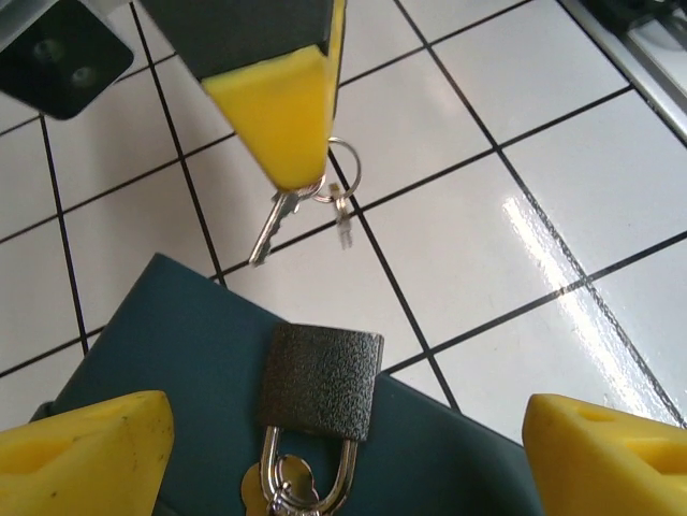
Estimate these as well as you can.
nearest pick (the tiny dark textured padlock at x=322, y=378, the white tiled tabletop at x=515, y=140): the tiny dark textured padlock
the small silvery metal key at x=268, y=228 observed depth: 0.13 m
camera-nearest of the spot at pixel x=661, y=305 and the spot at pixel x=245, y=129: the spot at pixel x=245, y=129
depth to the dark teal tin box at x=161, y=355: 0.13 m
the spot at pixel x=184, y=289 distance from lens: 0.14 m
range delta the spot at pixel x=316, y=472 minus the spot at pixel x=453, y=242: -0.15 m
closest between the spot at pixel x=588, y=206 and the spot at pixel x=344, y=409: the spot at pixel x=344, y=409
